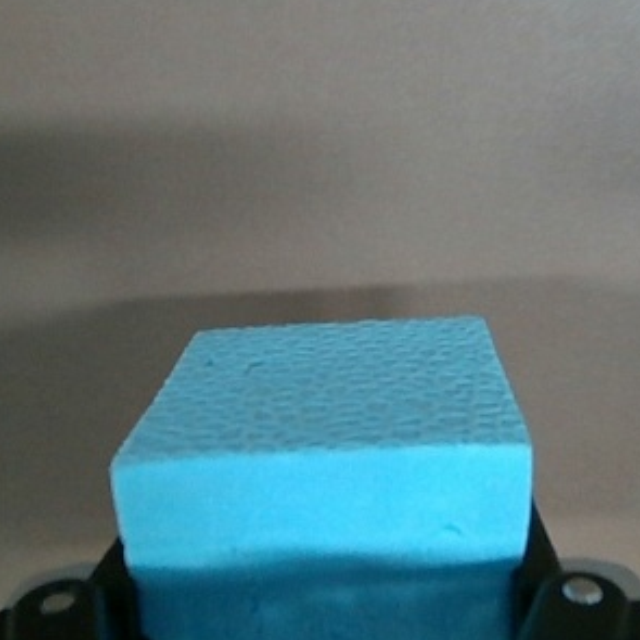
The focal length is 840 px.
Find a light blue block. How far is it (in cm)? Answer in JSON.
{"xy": [322, 480], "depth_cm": 11.3}
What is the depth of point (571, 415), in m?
0.23
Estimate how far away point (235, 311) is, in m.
0.23
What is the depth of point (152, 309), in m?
0.23
